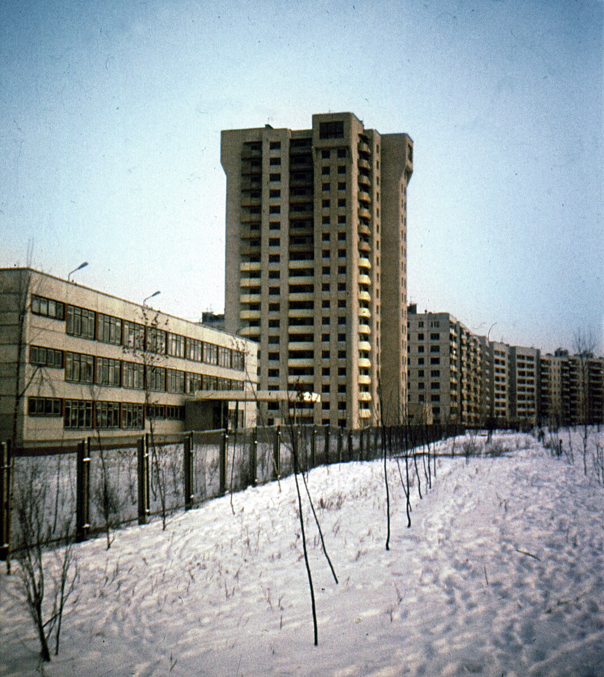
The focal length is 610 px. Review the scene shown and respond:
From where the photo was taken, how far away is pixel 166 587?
7.45 metres

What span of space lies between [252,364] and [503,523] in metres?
50.8

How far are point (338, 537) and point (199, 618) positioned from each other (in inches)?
140

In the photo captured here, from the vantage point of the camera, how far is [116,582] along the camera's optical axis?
762 cm

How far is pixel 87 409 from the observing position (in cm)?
3541

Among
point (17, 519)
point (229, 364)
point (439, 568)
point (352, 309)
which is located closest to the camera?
point (439, 568)

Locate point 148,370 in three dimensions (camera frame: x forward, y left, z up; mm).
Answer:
(41531, 10448, -2178)

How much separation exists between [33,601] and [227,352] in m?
50.0

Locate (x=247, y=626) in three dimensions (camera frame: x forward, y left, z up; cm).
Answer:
(615, 55, -291)

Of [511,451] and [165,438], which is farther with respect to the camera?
[165,438]

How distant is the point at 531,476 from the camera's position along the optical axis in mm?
15648

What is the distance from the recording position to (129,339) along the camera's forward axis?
129 feet

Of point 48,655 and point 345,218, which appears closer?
point 48,655

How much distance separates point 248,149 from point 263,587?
7622cm

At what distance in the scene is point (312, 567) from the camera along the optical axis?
26.5ft

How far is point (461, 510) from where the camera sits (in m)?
11.2

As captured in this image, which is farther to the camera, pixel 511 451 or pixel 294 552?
pixel 511 451

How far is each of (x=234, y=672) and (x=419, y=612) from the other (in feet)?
6.66

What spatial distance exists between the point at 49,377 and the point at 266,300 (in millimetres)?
45142

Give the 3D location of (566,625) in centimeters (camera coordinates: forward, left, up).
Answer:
(567, -247, -268)

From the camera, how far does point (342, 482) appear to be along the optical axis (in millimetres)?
16734

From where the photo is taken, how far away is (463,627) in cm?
575

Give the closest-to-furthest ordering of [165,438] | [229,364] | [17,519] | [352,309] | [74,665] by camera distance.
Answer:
1. [74,665]
2. [17,519]
3. [165,438]
4. [229,364]
5. [352,309]
